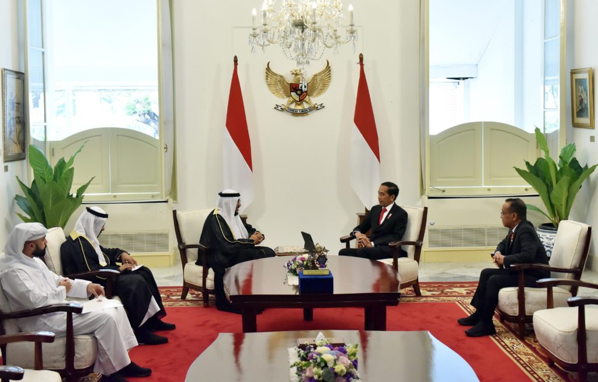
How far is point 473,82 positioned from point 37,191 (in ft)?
18.3

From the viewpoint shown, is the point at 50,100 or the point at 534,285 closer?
the point at 534,285

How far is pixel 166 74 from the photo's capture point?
296 inches

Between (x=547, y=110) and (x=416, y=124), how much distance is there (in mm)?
1537

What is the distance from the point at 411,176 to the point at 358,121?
0.94m

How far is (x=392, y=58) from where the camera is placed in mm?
7789

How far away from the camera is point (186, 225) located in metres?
6.18

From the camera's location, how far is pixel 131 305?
4809 mm

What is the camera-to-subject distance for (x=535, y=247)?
4.90 meters

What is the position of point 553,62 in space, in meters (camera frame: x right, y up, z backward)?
(2.93, 1.48, -7.57)

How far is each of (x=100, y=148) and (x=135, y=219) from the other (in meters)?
0.96

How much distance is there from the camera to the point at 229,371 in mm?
3170

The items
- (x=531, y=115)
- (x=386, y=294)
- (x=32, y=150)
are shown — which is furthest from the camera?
(x=531, y=115)

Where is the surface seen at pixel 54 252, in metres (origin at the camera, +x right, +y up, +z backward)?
(-1.77, -0.45, -4.74)

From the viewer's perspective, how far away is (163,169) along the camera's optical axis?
24.8 feet

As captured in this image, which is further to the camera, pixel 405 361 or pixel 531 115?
pixel 531 115

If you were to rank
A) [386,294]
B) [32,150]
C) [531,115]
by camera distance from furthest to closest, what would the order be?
[531,115], [32,150], [386,294]

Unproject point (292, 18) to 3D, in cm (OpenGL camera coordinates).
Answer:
(-5, 142, -543)

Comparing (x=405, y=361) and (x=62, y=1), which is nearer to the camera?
(x=405, y=361)

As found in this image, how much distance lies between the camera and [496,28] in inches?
335

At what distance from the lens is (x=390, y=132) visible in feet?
25.8

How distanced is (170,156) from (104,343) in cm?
398

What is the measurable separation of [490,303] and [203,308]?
248cm
